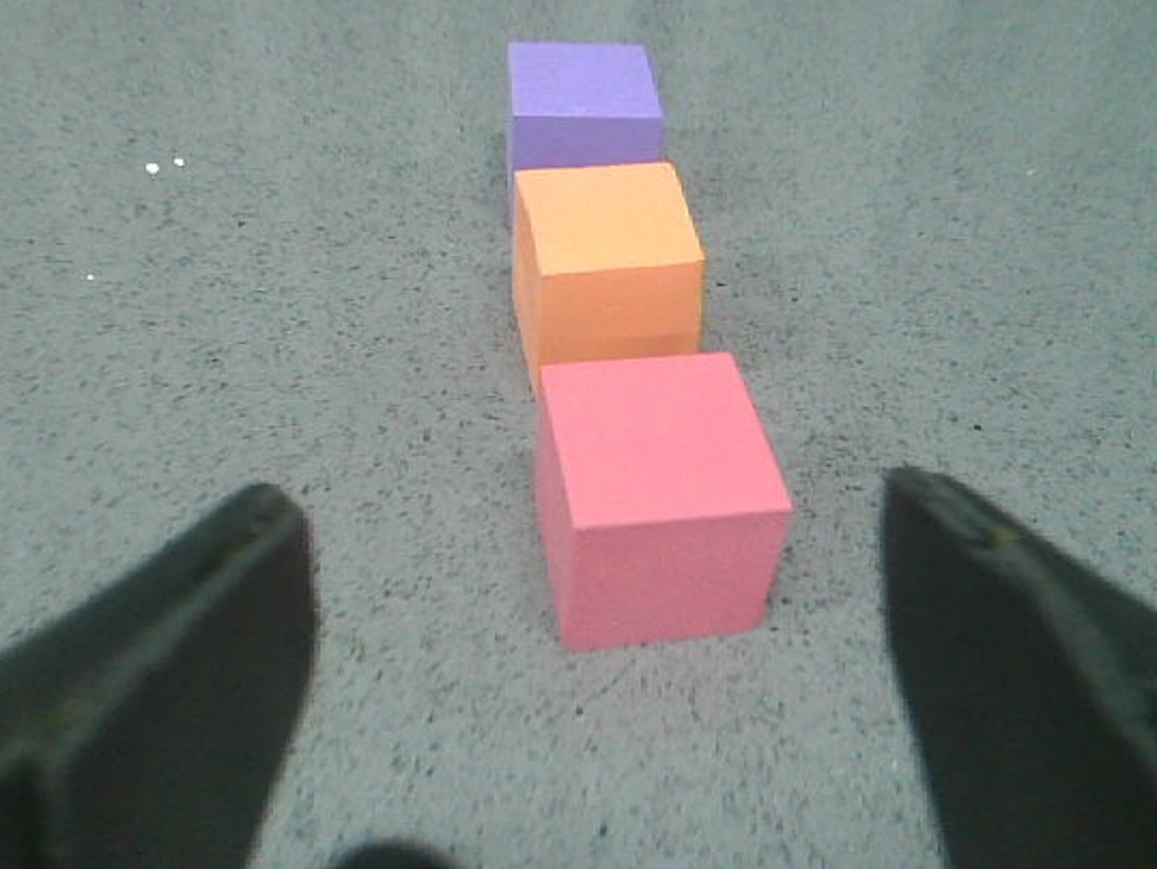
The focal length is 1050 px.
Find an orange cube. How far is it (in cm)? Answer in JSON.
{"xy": [605, 239], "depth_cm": 35.7}
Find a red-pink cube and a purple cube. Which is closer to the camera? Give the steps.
Red-pink cube: at (663, 502), depth ≈ 27.7 cm
Purple cube: at (581, 100), depth ≈ 42.9 cm
Depths: 27.7 < 42.9
Closer: red-pink cube
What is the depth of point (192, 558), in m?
0.091
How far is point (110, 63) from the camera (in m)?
0.539
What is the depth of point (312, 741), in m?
0.284
